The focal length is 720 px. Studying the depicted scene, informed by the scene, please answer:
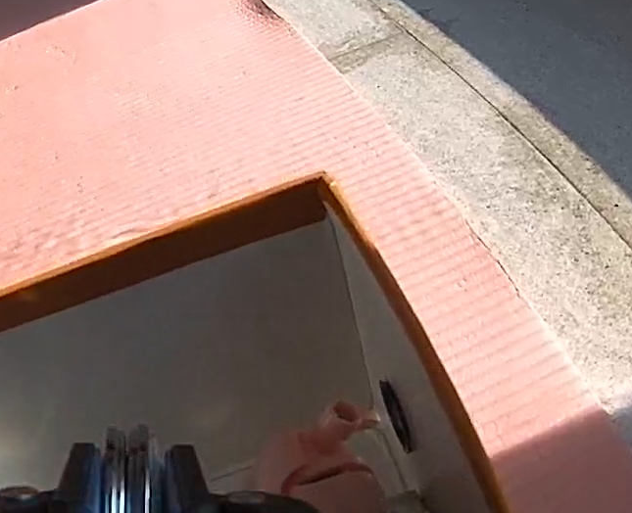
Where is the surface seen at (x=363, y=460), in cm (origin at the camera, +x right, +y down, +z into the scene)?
(1.5, 5.6, 20.1)

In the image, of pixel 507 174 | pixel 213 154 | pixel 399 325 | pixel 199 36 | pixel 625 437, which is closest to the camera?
pixel 399 325

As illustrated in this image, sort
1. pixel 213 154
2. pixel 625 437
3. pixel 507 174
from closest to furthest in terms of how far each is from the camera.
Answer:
pixel 625 437
pixel 507 174
pixel 213 154

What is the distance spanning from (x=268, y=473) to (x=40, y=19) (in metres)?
0.557

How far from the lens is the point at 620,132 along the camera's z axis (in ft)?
1.206

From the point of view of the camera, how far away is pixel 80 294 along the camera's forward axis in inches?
7.28

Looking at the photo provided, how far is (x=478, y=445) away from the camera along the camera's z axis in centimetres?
13.0

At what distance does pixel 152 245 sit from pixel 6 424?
80 mm

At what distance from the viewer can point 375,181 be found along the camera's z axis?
36.7cm

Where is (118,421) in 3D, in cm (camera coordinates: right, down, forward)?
(-6.2, 5.3, 22.3)

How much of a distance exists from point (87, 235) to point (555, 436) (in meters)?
0.257

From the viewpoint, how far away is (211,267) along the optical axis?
193 mm

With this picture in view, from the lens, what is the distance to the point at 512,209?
0.344 meters

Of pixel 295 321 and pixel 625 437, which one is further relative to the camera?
pixel 625 437

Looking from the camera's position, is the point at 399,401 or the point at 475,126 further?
the point at 475,126

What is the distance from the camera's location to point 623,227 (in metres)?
0.323

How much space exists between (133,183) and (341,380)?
0.213m

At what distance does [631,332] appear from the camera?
283 millimetres

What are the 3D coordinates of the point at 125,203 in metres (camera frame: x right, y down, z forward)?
(-0.103, -0.030, 0.393)

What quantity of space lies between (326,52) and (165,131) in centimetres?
12.1

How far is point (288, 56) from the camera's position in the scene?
0.464 metres

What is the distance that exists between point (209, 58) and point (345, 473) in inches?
14.13
